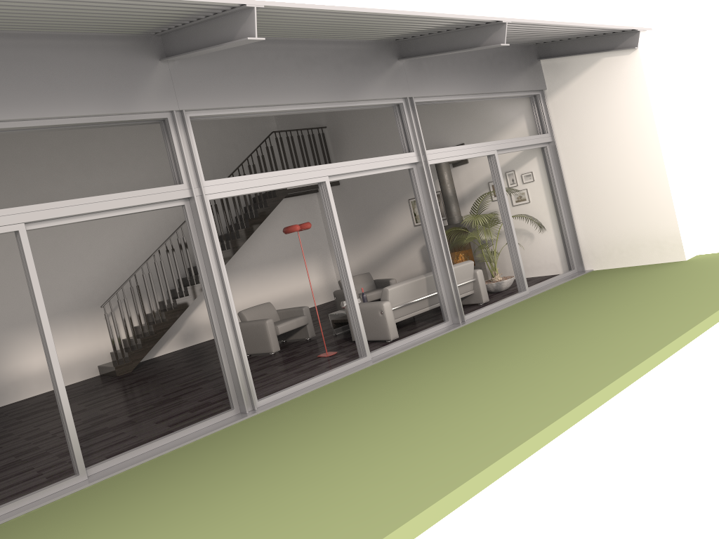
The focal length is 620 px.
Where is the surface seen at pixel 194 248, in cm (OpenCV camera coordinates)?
(-164, 3, 616)

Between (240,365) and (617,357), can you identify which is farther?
(240,365)

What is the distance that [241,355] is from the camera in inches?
244

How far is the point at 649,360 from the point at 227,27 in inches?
172

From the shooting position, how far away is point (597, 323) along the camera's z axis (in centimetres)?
652

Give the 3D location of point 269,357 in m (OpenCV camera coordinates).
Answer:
(-1.34, 1.66, 9.21)

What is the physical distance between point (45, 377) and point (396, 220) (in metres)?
7.44

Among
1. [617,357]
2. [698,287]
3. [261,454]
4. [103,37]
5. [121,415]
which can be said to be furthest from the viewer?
[121,415]

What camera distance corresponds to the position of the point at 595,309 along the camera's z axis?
7190 mm

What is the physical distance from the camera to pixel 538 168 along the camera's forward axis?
10608 mm

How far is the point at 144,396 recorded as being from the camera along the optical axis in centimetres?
843

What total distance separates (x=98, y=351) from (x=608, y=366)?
9752 millimetres

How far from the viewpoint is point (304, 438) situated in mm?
4969

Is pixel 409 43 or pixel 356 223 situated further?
pixel 356 223

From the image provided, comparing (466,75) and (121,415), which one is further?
(466,75)

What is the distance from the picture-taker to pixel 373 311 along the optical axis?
8241 mm

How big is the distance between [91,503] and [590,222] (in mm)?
8247

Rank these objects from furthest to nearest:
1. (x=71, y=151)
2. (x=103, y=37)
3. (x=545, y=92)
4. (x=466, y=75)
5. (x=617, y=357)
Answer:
(x=71, y=151) → (x=545, y=92) → (x=466, y=75) → (x=103, y=37) → (x=617, y=357)

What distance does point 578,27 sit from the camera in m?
8.01

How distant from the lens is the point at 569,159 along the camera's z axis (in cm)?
1016

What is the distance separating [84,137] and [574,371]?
1151cm

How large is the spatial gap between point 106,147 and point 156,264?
3398 millimetres

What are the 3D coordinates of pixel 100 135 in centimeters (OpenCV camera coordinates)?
(-554, -235, 1332)
